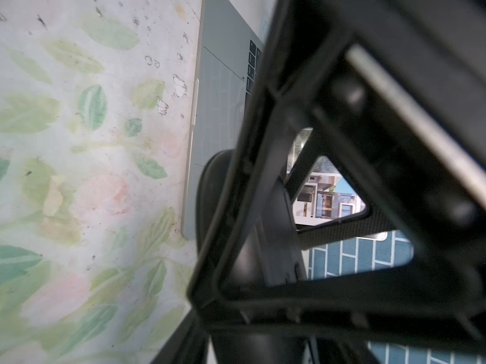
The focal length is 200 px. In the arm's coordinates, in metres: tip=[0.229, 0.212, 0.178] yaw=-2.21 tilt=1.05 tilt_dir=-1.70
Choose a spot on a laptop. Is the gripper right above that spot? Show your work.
Laptop: pixel (230, 44)
Spot straight below the gripper: (106, 243)
Offset right in the image ≈ 0.152 m
Offset up in the image ≈ 0.243 m
Image right, in the arm's axes = (cos(yaw), sin(yaw)) = (cos(-2.21), sin(-2.21)) = (-0.597, -0.803)
Image up, in the arm's axes = (-sin(yaw), cos(yaw)) = (0.803, -0.597)
Move = offset right × image right + offset up × image up = 0.152 × (-0.597, -0.803) + 0.243 × (0.803, -0.597) = (0.104, -0.267) m
Goal = tip + move = (0.229, 0.212) + (0.104, -0.267) = (0.333, -0.055) m
Distance to move = √(0.104² + (-0.267)²) = 0.287 m
Lined up (within 0.02 m)? 0.287 ≥ 0.02, so no
